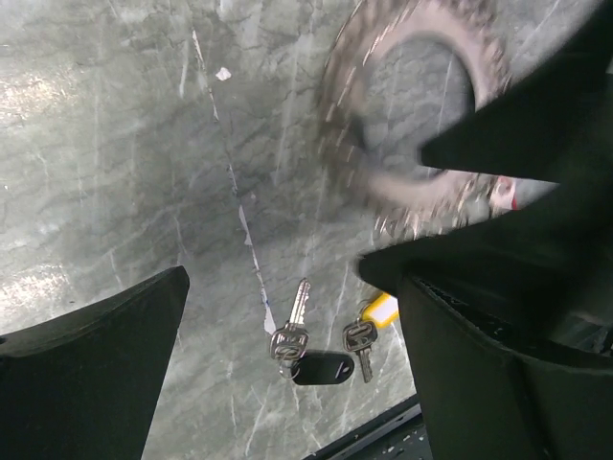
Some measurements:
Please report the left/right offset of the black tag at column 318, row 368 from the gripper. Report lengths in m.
0.015 metres to the right.
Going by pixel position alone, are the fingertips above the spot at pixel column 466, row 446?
Yes.
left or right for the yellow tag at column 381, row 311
Right.
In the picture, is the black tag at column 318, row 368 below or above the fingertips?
Below.
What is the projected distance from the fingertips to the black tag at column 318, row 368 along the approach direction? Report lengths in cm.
0.7 centimetres.
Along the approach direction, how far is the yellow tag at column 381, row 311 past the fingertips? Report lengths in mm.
38 millimetres.
